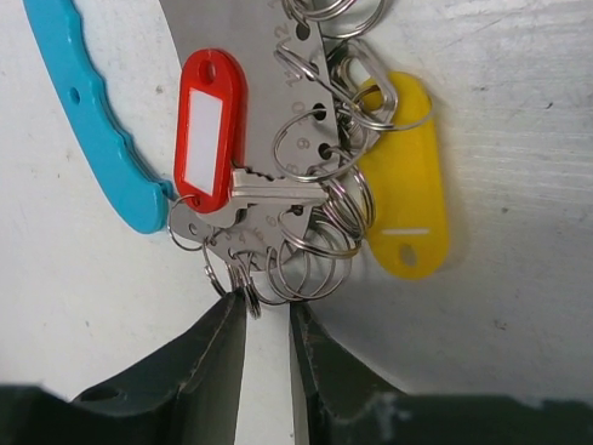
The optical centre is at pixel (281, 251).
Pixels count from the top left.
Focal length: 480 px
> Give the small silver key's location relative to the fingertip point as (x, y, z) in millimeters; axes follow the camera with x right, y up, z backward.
(-3, 34, 20)
